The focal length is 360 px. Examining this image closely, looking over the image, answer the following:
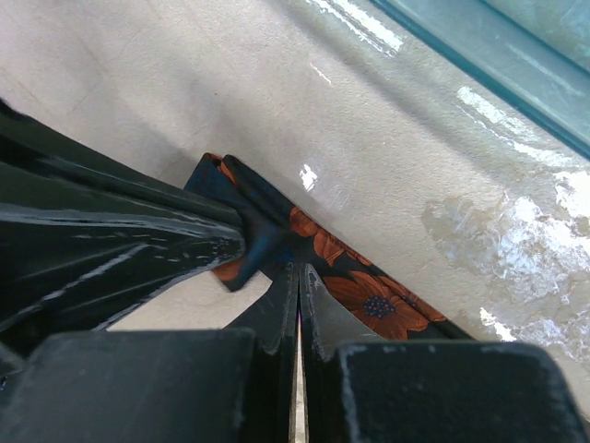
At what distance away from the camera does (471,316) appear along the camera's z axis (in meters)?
0.16

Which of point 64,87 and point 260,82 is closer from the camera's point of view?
point 260,82

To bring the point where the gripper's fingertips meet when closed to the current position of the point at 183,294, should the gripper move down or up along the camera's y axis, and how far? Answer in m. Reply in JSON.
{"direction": "down", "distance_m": 0.021}

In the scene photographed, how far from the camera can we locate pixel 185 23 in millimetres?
171

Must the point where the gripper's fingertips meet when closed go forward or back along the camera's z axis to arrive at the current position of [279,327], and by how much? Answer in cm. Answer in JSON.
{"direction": "back", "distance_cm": 6.8}

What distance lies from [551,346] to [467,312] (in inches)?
1.39

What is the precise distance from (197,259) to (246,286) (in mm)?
62

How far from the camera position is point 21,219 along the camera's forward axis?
92 millimetres

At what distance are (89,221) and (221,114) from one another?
0.305 ft

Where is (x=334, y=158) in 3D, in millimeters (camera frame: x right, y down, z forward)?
(14, -31, 163)

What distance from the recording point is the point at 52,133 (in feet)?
0.35

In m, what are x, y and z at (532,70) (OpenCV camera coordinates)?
(0.085, -0.058, 0.132)

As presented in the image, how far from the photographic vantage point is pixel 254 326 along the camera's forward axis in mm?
83

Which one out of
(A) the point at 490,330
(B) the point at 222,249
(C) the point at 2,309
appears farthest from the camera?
(A) the point at 490,330

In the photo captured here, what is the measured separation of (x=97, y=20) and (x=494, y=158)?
0.20 m

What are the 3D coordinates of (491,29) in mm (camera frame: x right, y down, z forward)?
(71, -73, 134)

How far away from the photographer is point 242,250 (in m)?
0.14

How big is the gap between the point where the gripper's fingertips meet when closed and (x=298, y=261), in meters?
0.02

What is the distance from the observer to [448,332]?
158mm

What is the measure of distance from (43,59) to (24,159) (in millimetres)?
148

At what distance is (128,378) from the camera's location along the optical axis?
3.1 centimetres

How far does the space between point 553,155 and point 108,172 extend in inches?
6.22

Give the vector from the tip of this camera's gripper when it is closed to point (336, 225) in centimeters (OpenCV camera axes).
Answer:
(1.7, -1.9, 2.0)

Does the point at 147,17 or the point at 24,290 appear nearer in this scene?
the point at 24,290

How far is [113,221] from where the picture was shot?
0.11m

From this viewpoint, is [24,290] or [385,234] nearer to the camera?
[24,290]

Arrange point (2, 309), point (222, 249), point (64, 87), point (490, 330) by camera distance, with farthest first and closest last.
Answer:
point (64, 87) > point (490, 330) > point (222, 249) > point (2, 309)
